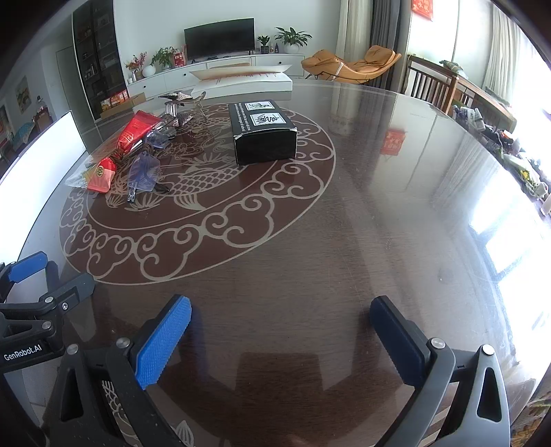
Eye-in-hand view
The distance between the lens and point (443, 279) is 11.9 cm.
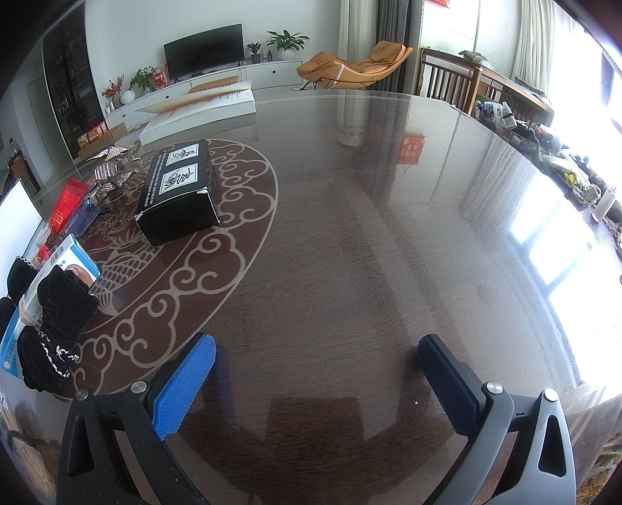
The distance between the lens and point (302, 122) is 27.9 cm.
